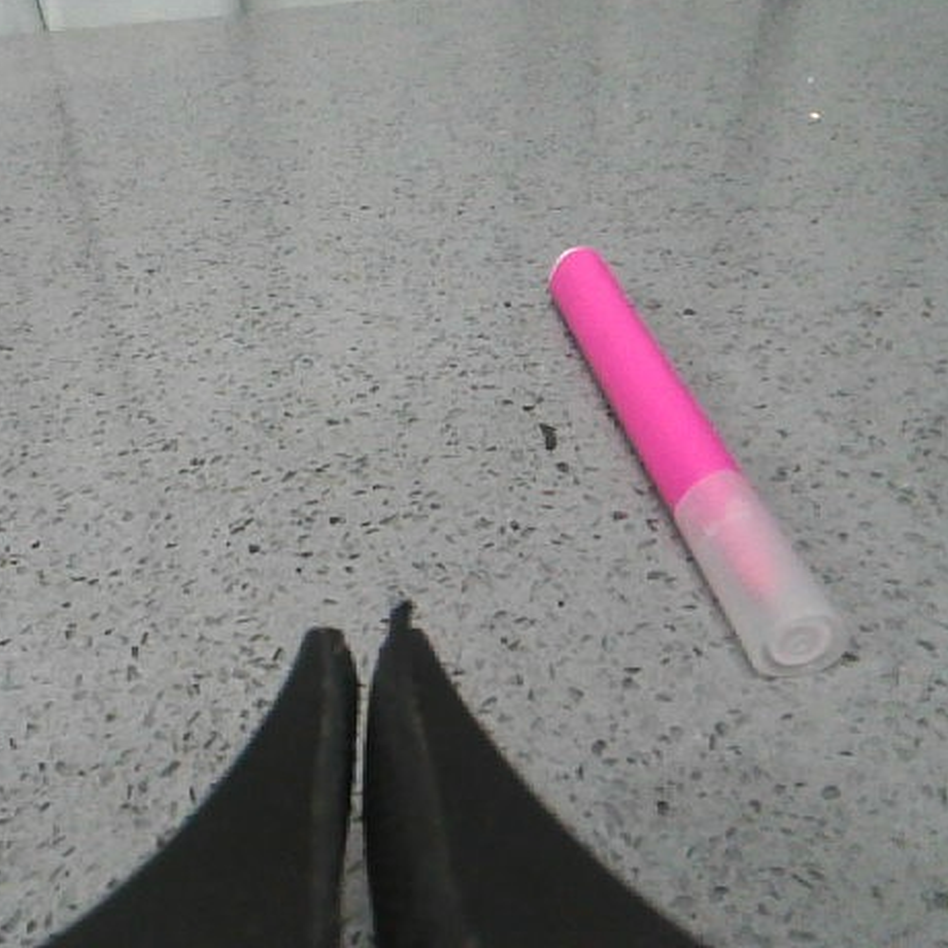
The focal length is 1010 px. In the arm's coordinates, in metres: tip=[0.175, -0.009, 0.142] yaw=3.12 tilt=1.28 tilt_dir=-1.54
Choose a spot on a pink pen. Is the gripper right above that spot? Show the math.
Pink pen: at (693, 456)
Where the gripper would land: (401, 887)
Error right in the image ≈ 0.058 m
Error up in the image ≈ 0.075 m
Image right, in the arm's axes = (cos(yaw), sin(yaw)) = (cos(3.12), sin(3.12)) = (-1.000, 0.022)
Image up, in the arm's axes = (-sin(yaw), cos(yaw)) = (-0.022, -1.000)
Move = error right * image right + error up * image up = 0.058 * (-1.000, 0.022) + 0.075 * (-0.022, -1.000) = (-0.060, -0.074) m
Goal = tip + move = (0.175, -0.009) + (-0.060, -0.074) = (0.115, -0.083) m
Distance to move = sqrt((-0.060)^2 + (-0.074)^2) = 0.095 m
Lined up (within 0.02 m)? 0.095 >= 0.02, so no
